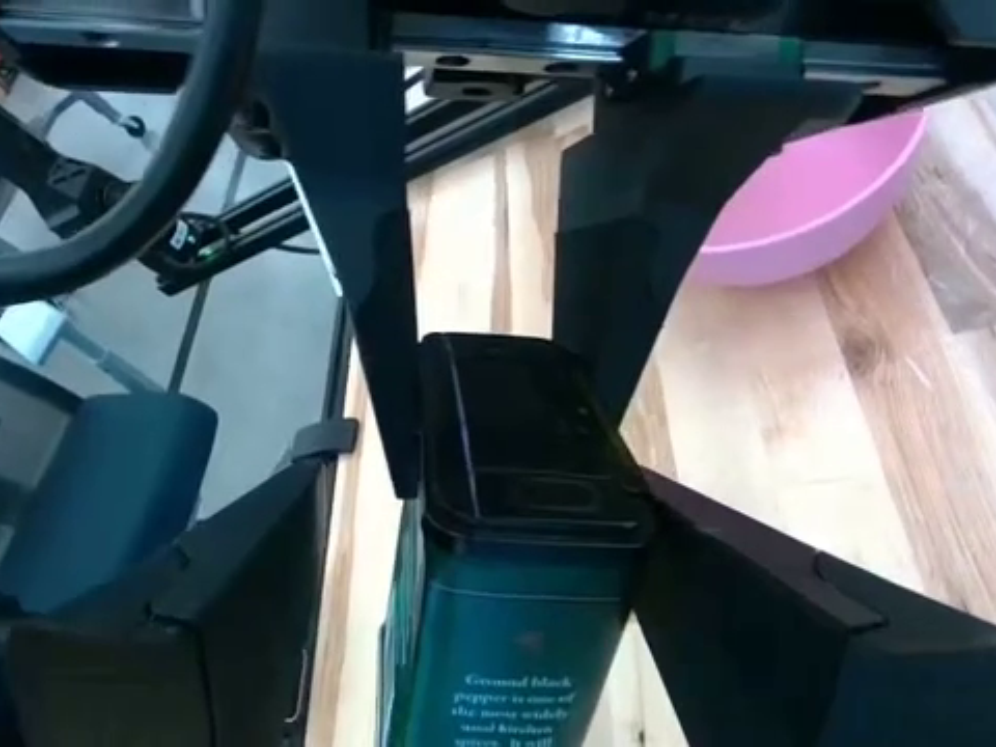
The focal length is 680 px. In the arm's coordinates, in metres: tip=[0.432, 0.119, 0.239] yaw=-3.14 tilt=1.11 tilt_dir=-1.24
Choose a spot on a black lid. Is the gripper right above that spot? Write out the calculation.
Black lid: pixel (523, 445)
Spot straight below the gripper: (475, 492)
Gap right in the picture ≈ 0.013 m
Gap up in the picture ≈ 0.000 m
Picture right, in the arm's axes = (cos(yaw), sin(yaw)) = (cos(-3.14), sin(-3.14)) = (-1.000, -0.002)
Picture up, in the arm's axes = (-sin(yaw), cos(yaw)) = (0.002, -1.000)
Move = gap right × picture right + gap up × picture up = 0.013 × (-1.000, -0.002) + 0.000 × (0.002, -1.000) = (-0.013, 0.000) m
New position = tip + move = (0.432, 0.119) + (-0.013, 0.000) = (0.419, 0.119) m
Length of the move = √((-0.013)² + 0.000²) = 0.013 m
Lined up (within 0.02 m)? 0.013 < 0.02, so yes
